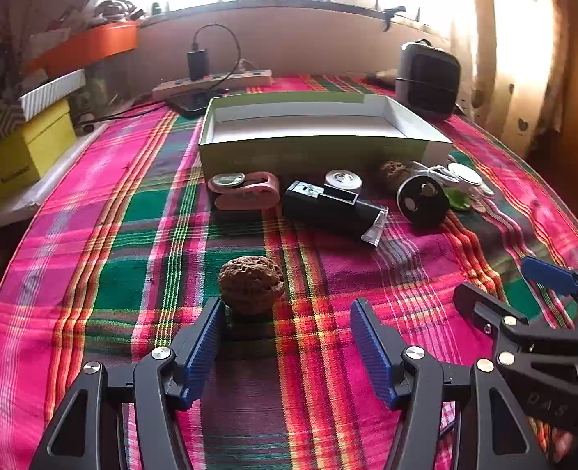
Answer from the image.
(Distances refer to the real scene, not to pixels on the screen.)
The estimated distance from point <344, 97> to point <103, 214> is 31.7cm.
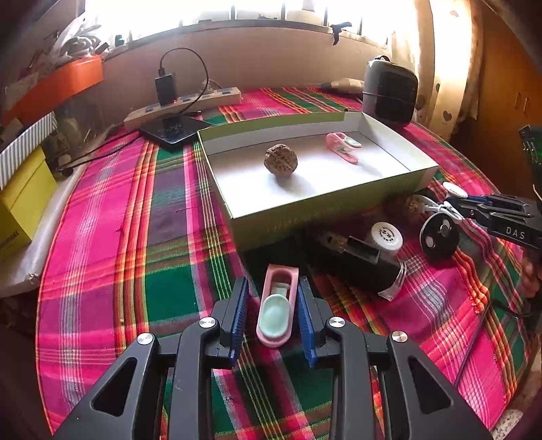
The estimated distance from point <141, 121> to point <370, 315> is 47.8cm.
